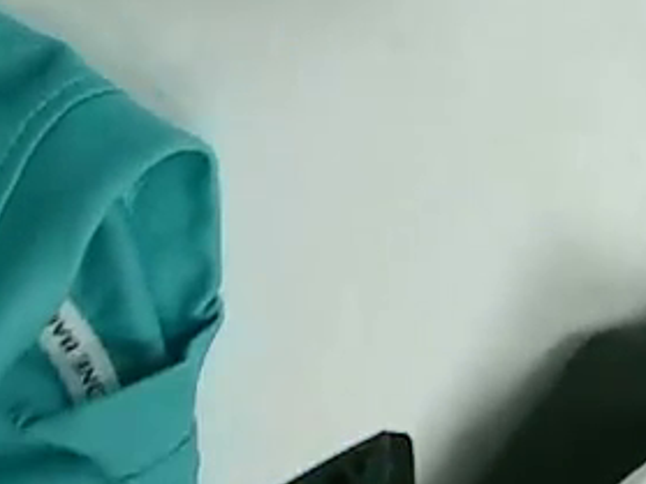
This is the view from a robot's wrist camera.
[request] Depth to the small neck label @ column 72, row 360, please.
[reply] ~0.213 m
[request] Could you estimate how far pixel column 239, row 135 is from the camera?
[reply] ~0.224 m
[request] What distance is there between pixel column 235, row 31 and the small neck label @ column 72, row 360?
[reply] ~0.074 m
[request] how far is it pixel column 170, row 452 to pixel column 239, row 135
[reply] ~0.067 m
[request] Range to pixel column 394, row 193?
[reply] ~0.227 m
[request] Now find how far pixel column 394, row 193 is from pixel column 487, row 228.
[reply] ~0.022 m
